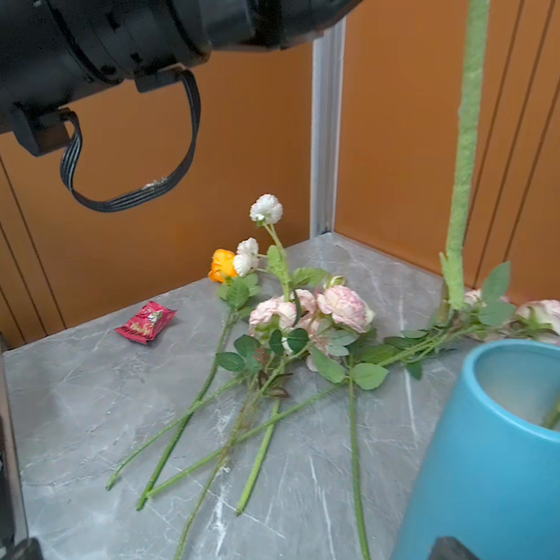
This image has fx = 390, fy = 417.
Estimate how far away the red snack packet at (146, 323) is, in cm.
60.5
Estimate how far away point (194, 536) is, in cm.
36.6
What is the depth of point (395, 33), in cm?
65.5
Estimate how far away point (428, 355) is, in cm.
52.9
